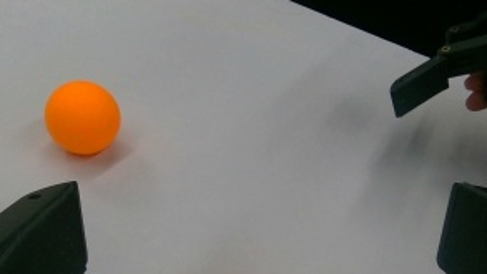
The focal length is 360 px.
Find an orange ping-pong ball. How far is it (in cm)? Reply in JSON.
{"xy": [82, 110], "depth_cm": 18.8}
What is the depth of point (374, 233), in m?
0.213
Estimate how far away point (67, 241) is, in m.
0.083
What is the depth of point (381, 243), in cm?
20.9
